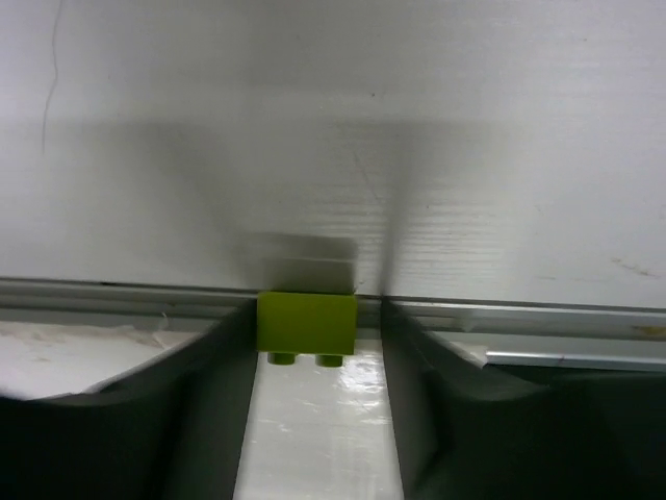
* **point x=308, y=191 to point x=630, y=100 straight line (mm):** 77
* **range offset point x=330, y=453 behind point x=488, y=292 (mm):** 147
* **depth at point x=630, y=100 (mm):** 88
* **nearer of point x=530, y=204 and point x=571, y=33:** point x=571, y=33
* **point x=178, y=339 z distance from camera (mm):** 177
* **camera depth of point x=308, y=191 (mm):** 113
